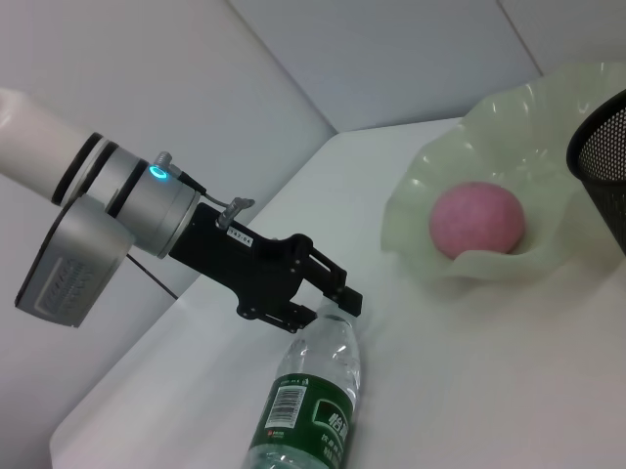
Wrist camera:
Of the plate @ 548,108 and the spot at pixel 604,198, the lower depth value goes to the spot at pixel 604,198.
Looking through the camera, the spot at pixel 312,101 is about 894 mm away.
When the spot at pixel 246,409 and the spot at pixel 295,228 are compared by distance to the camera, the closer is the spot at pixel 246,409.
